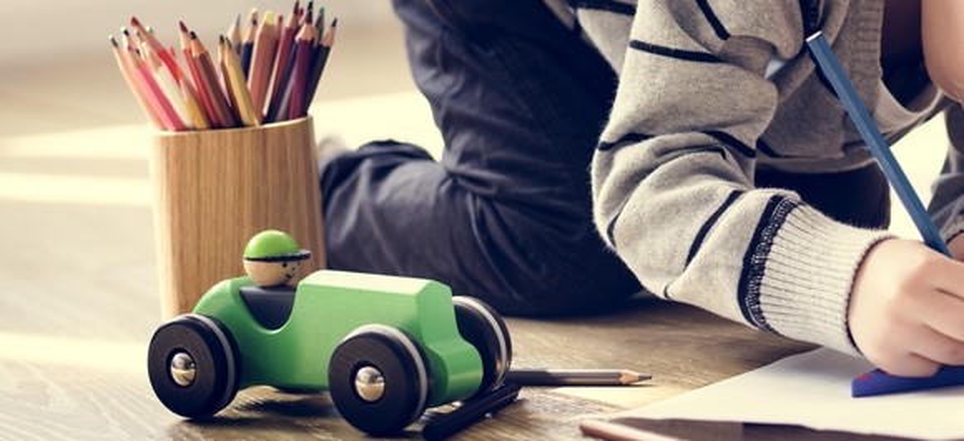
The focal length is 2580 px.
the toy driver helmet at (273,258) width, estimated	0.03 metres
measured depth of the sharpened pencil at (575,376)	1.24 metres
